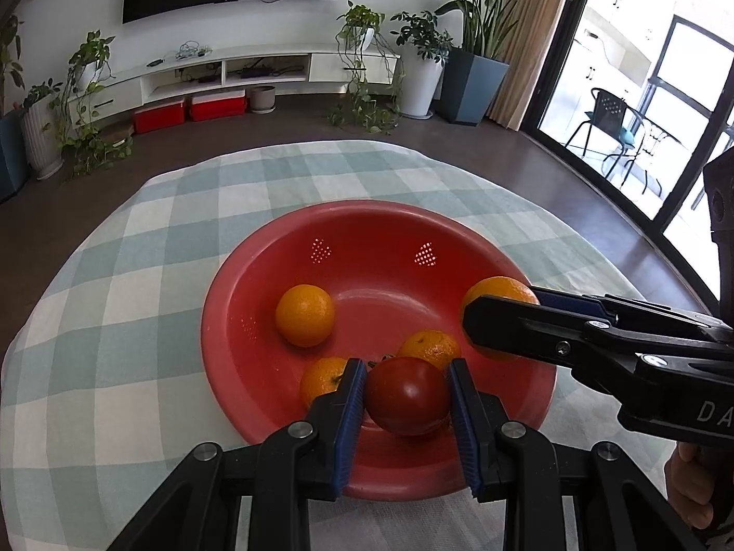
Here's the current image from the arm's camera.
Operator: If the red colander bowl at (396, 269) stays put, does the red tomato at (405, 391) need a nudge closer to the camera or farther from the camera to meet it? Answer in JSON.
Robot: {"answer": "farther"}
Operator: So if the red tomato at (405, 391) were to go to where the orange at (304, 316) is, what's that move in the camera's left/right, up/down and forward/back? Use inches. A rough figure will do. Positive means right and up and forward. Answer in JSON.
Robot: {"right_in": -2, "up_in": 1, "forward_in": 3}
Operator: Picture-wise, does getting the red colander bowl at (396, 269) to the red tomato at (405, 391) require moving it down or up? Answer in JSON.
Robot: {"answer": "down"}
Operator: Does the width of the orange at (304, 316) exceed 2in? Answer in JSON.
Robot: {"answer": false}
